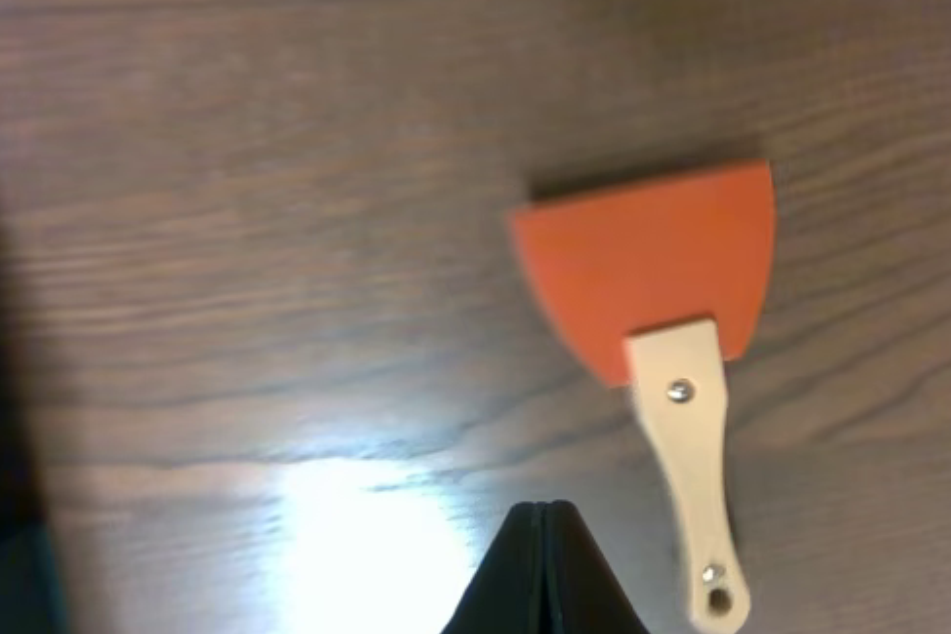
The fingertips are 6.3 inches off the tabletop.
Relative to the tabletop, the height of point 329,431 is 0.0 inches.
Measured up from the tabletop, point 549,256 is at 1.0 inches.
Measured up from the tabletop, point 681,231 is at 1.1 inches.
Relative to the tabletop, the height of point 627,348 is 0.9 inches.
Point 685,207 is 1.0 inches above the tabletop.
